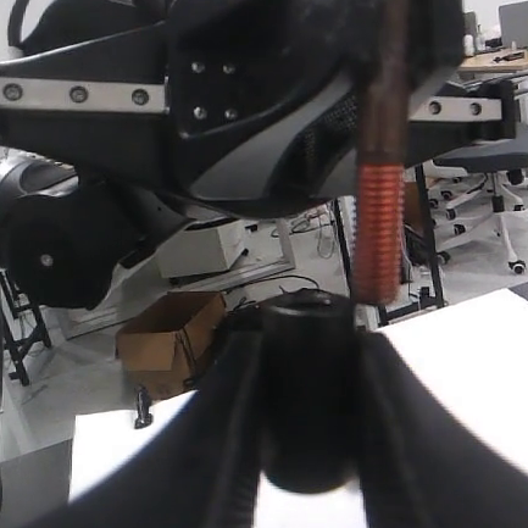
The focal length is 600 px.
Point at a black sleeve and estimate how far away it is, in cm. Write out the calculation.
Position in the image: (307, 393)
Edge pixels: (309, 290), (309, 493)
Apparent size = 493 − 290 = 203 px
Physical size ≈ 3.5 cm
Distance = focal length × physical size ÷ apparent size = 600 × 3.5 ÷ 203 = 10.3 cm
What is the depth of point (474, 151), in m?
2.647
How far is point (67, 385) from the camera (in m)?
2.542
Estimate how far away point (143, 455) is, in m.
0.076
